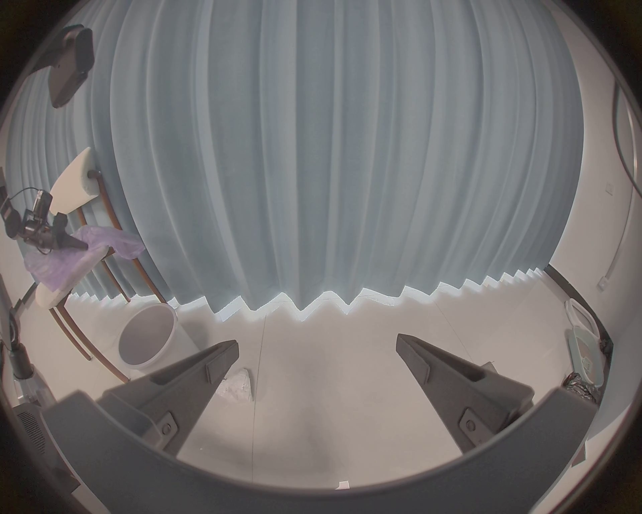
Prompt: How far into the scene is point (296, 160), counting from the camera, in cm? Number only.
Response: 39.7

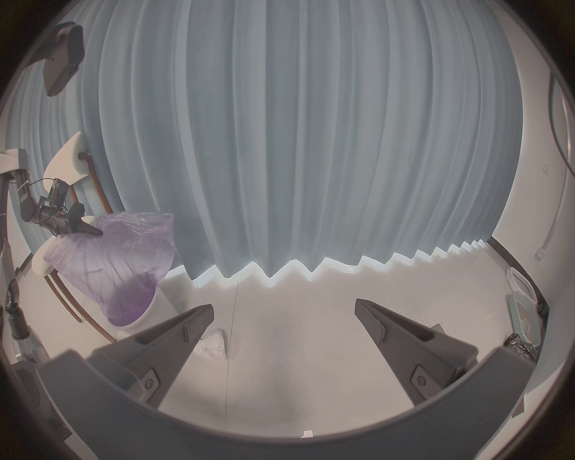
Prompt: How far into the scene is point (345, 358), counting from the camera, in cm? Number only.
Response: 45.3

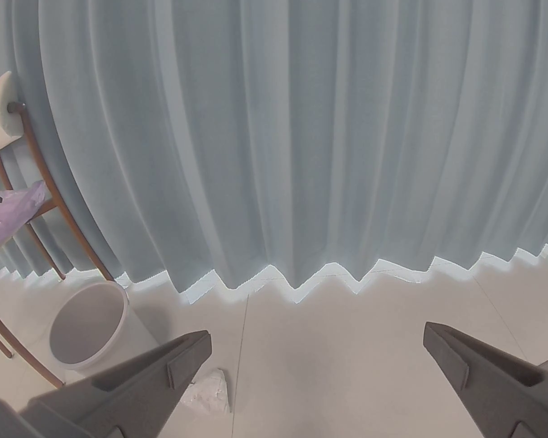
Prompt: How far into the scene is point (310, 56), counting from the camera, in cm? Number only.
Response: 39.9

